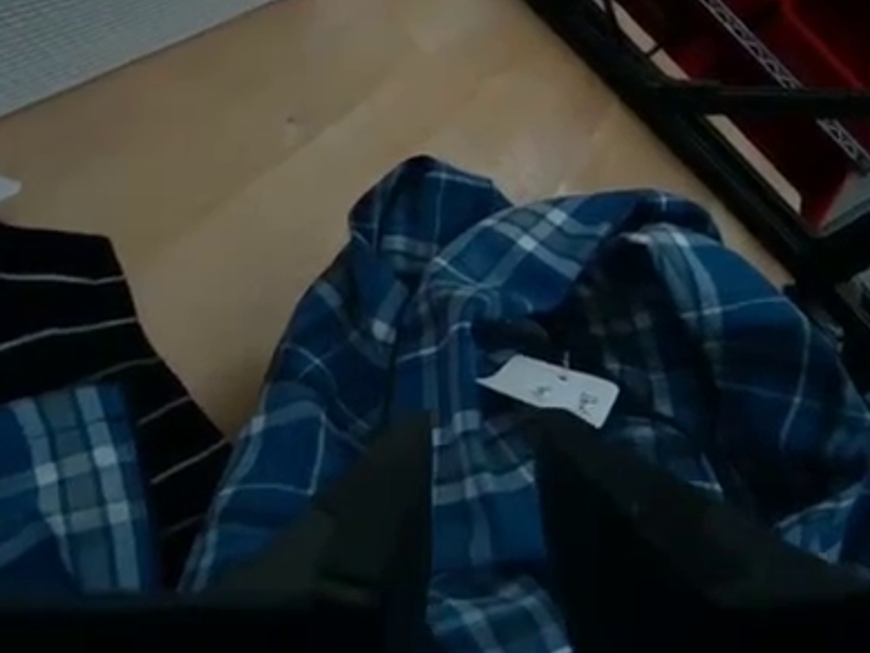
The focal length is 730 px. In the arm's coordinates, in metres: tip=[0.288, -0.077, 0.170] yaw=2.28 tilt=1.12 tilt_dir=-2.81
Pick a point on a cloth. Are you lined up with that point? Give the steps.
Cloth: pixel (741, 403)
Where the gripper would land if lowered vertically: (112, 650)
Gap right in the picture: about 0.143 m
Gap up in the picture: about 0.071 m
Picture right, in the arm's axes = (cos(yaw), sin(yaw)) = (cos(2.28), sin(2.28)) = (-0.651, 0.759)
Picture up, in the arm's axes = (-sin(yaw), cos(yaw)) = (-0.759, -0.651)
Move = gap right * picture right + gap up * picture up = 0.143 * (-0.651, 0.759) + 0.071 * (-0.759, -0.651) = (-0.147, 0.062) m
Goal = tip + move = (0.288, -0.077) + (-0.147, 0.062) = (0.141, -0.015) m
Distance to move = sqrt((-0.147)^2 + 0.062^2) = 0.160 m
Lined up (within 0.02 m)? 0.160 >= 0.02, so no
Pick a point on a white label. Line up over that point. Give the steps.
White label: pixel (542, 385)
Where the gripper would land if lowered vertically: (112, 650)
Gap right in the picture: about 0.074 m
Gap up in the picture: about 0.064 m
Picture right, in the arm's axes = (cos(yaw), sin(yaw)) = (cos(2.28), sin(2.28)) = (-0.651, 0.759)
Picture up, in the arm's axes = (-sin(yaw), cos(yaw)) = (-0.759, -0.651)
Move = gap right * picture right + gap up * picture up = 0.074 * (-0.651, 0.759) + 0.064 * (-0.759, -0.651) = (-0.097, 0.015) m
Goal = tip + move = (0.288, -0.077) + (-0.097, 0.015) = (0.191, -0.062) m
Distance to move = sqrt((-0.097)^2 + 0.015^2) = 0.098 m
Lined up before moving (within 0.02 m)? 0.098 >= 0.02, so no
